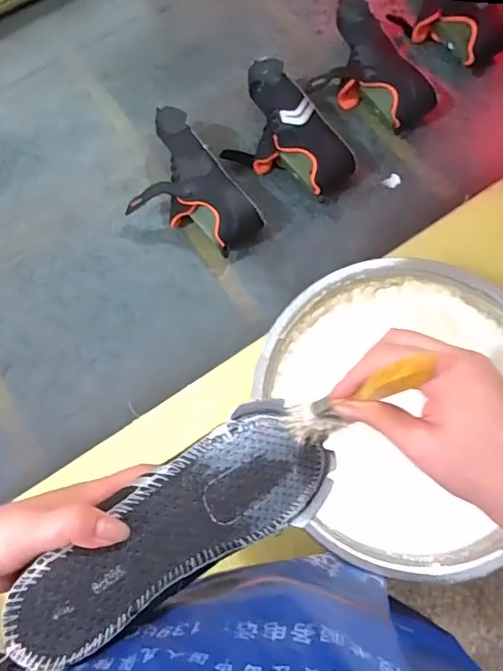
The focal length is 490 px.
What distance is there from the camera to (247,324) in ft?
2.319

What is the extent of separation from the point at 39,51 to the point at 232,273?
0.526 m

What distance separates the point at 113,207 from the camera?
2.543 ft

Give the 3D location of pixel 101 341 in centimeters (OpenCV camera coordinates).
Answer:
(-21.1, 0.9, 70.0)

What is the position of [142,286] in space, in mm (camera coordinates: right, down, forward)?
(-160, -72, 732)

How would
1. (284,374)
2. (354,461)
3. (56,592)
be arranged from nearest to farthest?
(56,592)
(284,374)
(354,461)

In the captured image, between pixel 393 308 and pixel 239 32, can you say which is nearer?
pixel 393 308

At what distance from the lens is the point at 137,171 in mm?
804

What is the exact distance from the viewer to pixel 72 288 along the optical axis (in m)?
0.728

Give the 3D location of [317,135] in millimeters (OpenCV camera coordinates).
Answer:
(97, -295, 735)

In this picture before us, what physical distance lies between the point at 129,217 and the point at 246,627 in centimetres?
62.3

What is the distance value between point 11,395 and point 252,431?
0.465m

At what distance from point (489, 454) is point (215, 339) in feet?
1.580

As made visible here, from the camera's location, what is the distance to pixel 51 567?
0.287 metres

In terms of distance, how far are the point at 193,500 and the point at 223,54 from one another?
81.0 cm

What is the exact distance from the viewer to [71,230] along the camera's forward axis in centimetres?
75.9

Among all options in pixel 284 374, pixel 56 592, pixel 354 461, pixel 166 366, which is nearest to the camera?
pixel 56 592

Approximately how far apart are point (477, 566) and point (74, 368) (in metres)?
0.538

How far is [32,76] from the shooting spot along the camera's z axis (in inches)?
33.36

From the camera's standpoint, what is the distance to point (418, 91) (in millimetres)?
776

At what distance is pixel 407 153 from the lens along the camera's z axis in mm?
798

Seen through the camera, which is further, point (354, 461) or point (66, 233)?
point (354, 461)

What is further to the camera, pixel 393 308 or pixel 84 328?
pixel 84 328
